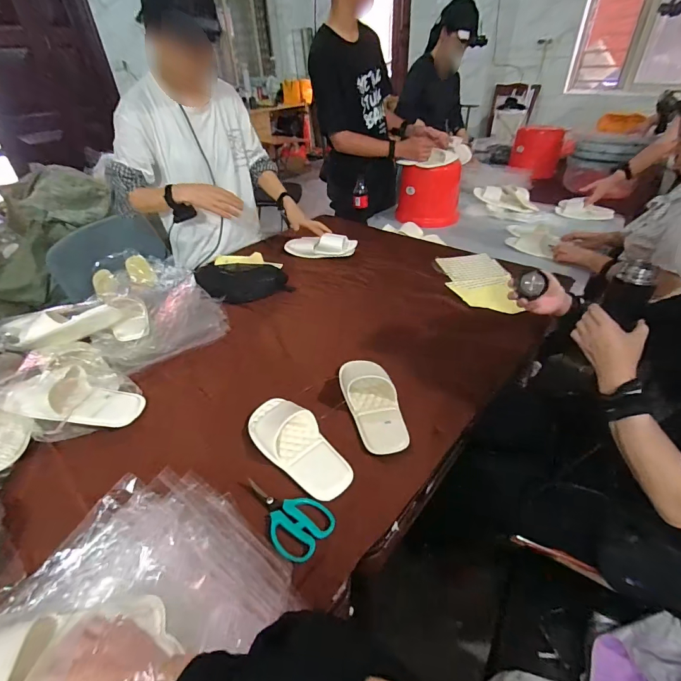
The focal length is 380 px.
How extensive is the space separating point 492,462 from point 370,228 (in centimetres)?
102.4

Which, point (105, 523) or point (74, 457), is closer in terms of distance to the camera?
point (105, 523)

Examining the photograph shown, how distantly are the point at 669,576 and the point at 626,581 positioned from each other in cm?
7.1

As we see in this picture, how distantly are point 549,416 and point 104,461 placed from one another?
87.4 cm

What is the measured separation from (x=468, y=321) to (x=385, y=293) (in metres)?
0.23

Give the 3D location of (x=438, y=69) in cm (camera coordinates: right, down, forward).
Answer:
(51.6, -142.7, 198.4)

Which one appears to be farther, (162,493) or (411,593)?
(411,593)

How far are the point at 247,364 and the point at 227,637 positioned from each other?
0.49 meters

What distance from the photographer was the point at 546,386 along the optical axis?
0.82 m

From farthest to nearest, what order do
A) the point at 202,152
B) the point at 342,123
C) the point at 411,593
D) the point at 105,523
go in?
1. the point at 342,123
2. the point at 202,152
3. the point at 411,593
4. the point at 105,523

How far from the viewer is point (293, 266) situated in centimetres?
118.8

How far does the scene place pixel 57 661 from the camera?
36.8 centimetres

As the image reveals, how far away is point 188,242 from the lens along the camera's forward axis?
1.22 m

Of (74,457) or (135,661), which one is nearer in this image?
(135,661)

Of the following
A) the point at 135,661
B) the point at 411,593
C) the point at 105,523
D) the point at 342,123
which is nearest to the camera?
the point at 135,661

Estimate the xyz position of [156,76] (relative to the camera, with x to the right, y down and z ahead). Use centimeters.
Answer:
(-49.1, -70.6, 100.4)

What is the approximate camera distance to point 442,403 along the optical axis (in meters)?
0.68

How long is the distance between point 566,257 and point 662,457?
38.53 inches

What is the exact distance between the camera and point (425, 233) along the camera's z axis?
1.52 metres

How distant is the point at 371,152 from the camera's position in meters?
1.55

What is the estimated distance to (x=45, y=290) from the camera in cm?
176.6

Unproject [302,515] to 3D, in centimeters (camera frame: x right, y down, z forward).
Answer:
(-5.6, 25.7, 55.3)

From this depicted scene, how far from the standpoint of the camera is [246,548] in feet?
1.69
